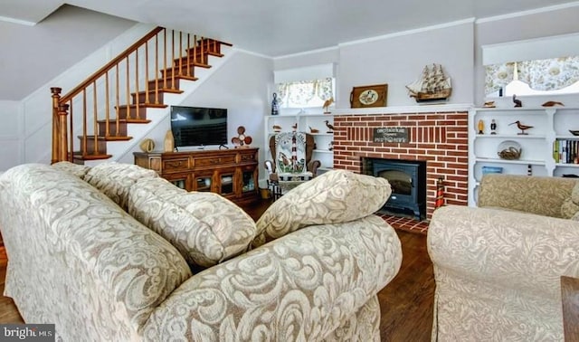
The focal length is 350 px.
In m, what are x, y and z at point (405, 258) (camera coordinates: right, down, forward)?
(0.99, 0.74, 3.00)

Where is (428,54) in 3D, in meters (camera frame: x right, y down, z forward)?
(1.68, -1.40, 4.26)

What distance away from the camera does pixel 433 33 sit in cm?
420

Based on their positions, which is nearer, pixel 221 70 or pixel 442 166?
pixel 442 166

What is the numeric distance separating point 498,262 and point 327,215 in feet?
2.39

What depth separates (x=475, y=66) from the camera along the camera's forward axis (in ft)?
13.2

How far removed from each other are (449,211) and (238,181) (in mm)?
3756

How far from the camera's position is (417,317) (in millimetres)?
2004

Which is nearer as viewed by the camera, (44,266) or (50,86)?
(44,266)

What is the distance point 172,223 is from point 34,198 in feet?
1.72

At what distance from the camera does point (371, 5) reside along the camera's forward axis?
3.53 m

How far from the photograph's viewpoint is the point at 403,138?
4430 mm

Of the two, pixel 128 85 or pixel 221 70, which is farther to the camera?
pixel 221 70

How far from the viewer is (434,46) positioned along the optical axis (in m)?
4.21

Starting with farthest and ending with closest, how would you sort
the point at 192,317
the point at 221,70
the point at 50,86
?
the point at 221,70
the point at 50,86
the point at 192,317

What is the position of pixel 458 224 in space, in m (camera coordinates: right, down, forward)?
(0.68, 0.22, 1.43)

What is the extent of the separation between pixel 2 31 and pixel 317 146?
13.3 ft

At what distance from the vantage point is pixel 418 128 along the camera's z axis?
4.30 meters

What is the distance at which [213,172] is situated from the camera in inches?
183

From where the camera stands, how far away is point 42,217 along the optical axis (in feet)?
3.27

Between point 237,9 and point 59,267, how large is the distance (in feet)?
10.8

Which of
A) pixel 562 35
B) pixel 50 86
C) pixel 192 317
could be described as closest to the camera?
pixel 192 317

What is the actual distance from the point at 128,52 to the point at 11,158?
1.79 metres
